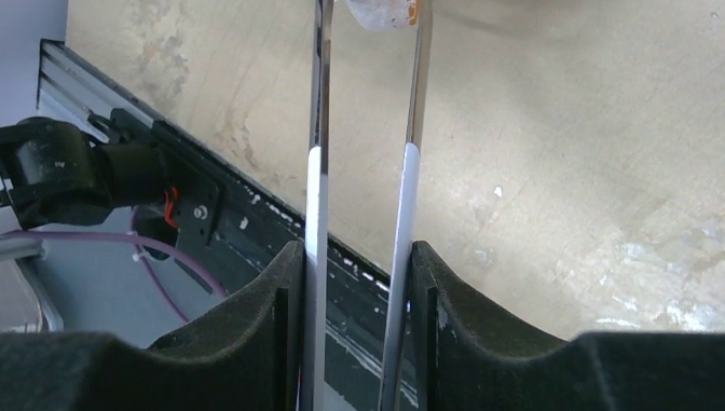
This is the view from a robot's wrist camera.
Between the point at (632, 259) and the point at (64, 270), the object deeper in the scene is the point at (64, 270).
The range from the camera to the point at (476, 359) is 6.2 centimeters.
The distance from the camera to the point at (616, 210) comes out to 25.7 centimeters.
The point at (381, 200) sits 34.6 centimeters from the camera.
